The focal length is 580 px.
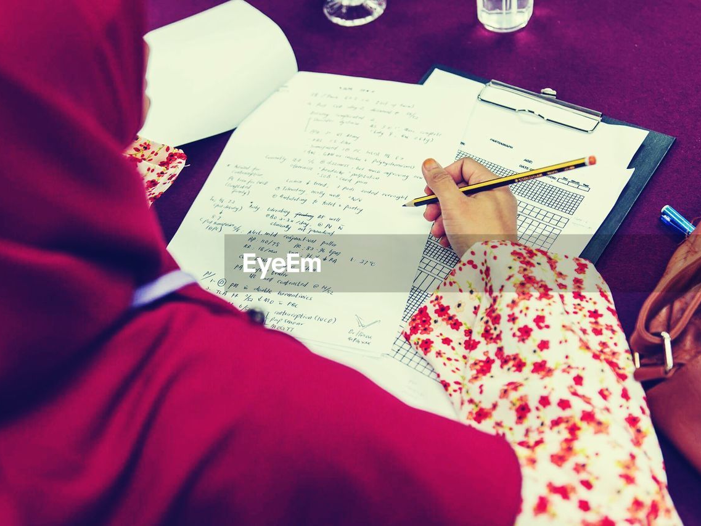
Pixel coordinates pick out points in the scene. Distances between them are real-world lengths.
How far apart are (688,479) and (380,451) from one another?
306mm

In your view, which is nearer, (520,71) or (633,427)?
(633,427)

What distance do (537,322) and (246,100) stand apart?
1.79 feet

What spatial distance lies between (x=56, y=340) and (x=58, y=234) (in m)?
0.07

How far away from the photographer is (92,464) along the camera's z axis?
1.19ft

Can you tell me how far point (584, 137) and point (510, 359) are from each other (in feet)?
1.20

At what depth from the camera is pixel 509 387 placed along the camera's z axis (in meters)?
0.53

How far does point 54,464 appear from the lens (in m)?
0.36

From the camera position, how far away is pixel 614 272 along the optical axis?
640 millimetres

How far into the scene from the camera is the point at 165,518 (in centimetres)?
37

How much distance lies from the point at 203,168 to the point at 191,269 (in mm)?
181

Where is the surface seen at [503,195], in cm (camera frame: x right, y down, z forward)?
(18, -8, 68)

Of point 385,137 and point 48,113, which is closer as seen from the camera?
point 48,113

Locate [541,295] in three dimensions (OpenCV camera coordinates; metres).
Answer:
(0.18, 0.03, 0.56)

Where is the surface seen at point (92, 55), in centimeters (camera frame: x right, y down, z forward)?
(-18, -14, 40)

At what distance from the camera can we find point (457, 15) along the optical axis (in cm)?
94

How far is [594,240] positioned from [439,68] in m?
0.37

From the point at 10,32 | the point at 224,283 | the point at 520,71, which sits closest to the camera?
the point at 10,32

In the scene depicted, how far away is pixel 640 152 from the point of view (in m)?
0.73

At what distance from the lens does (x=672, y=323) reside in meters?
0.53

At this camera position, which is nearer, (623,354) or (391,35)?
(623,354)

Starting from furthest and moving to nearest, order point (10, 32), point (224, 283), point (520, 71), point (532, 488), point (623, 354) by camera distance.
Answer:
point (520, 71), point (224, 283), point (623, 354), point (532, 488), point (10, 32)

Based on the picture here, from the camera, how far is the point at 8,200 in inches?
13.5
